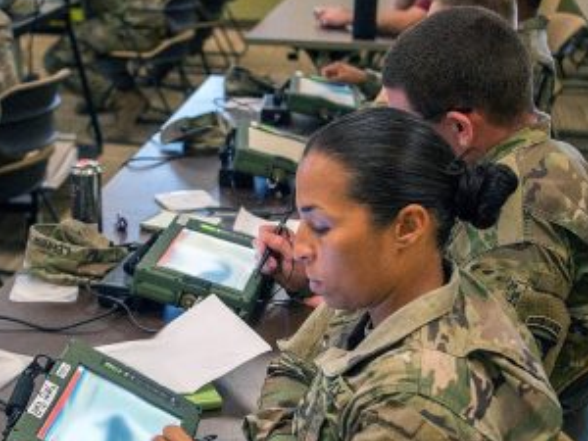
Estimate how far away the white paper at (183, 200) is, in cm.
248.1
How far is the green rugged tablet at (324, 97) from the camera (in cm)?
310.2
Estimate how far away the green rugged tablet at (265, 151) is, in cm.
256.1
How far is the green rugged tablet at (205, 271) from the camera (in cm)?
195.4
